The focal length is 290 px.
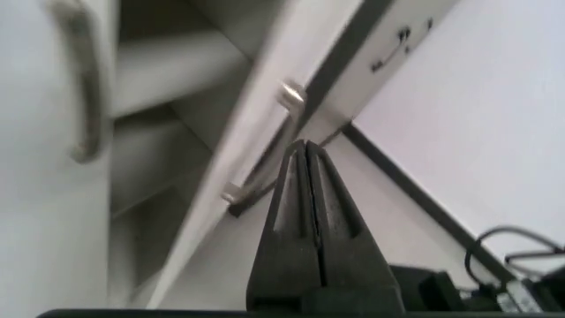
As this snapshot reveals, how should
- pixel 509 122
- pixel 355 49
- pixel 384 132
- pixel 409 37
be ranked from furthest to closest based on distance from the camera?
pixel 384 132 → pixel 509 122 → pixel 409 37 → pixel 355 49

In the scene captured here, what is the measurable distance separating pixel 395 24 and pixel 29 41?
2.050 ft

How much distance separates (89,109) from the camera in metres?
0.154

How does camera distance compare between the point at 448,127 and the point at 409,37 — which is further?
the point at 448,127

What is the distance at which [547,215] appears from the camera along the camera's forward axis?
45.13 inches

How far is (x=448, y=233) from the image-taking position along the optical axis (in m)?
1.436

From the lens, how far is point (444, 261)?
4.232ft

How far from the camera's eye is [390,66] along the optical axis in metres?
0.980

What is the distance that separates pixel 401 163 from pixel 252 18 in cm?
122.0

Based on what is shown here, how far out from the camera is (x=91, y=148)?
0.175 metres

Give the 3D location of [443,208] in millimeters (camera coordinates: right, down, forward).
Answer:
(782, 225, 1373)

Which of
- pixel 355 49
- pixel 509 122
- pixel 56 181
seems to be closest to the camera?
pixel 56 181

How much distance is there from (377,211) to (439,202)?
1.121ft

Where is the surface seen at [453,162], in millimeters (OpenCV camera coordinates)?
(758, 4, 1256)

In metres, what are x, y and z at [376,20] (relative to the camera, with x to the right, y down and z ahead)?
(0.157, -0.233, 0.471)

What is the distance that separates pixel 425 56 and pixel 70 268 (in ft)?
4.156

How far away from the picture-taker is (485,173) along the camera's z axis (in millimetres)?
1205

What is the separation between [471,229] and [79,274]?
1.547m

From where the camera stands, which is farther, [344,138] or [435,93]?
[344,138]

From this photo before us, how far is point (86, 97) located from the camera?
148 mm

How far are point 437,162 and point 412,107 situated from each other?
0.283 meters

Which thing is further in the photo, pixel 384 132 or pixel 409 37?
pixel 384 132

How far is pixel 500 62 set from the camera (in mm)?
1009
